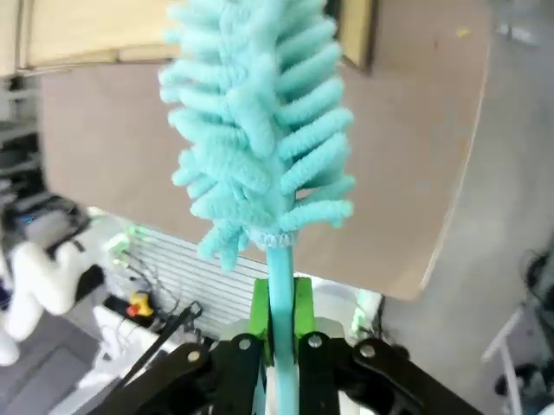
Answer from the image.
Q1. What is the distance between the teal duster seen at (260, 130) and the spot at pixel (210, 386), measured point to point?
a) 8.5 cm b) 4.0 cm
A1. a)

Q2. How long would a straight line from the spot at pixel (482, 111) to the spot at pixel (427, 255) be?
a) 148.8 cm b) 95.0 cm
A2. b)

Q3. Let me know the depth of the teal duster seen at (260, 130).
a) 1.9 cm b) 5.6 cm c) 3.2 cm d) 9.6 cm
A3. d)

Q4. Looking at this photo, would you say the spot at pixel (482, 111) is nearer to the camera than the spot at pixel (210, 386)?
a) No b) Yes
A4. a)

